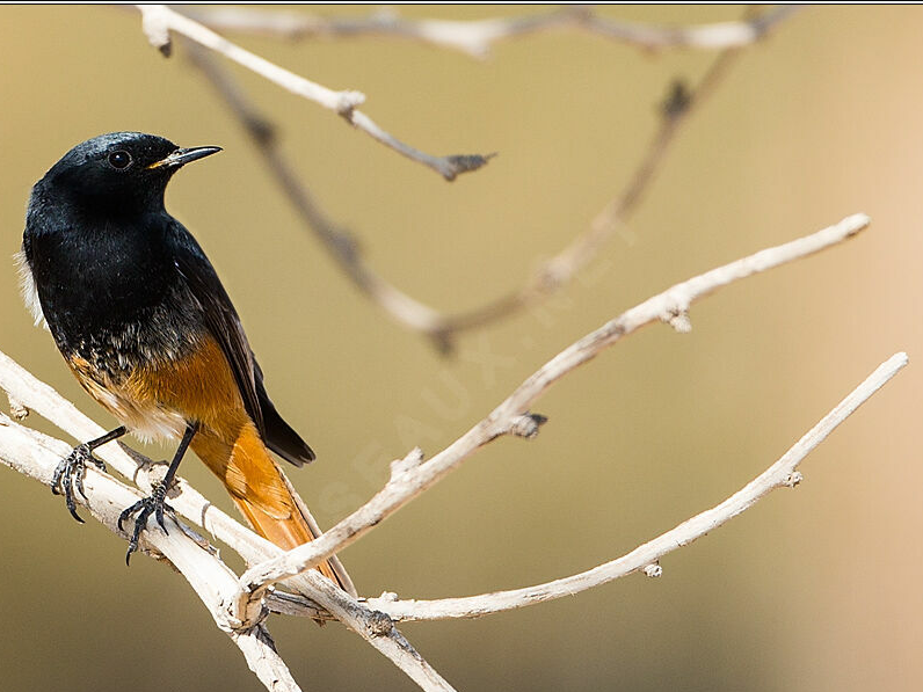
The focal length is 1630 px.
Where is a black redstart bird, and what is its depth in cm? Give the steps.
Pixel: (153, 333)
Endpoints: (67, 154), (346, 589)
Apparent size = sqrt((346 - 67)^2 + (589 - 154)^2) = 517 px
True size ≈ 12.7 cm
Distance from the camera = focal length * true size / apparent size = 1630 * 12.7 / 517 = 40.0 cm
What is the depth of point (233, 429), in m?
0.416
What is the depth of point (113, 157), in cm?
38.4
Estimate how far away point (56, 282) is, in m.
0.392
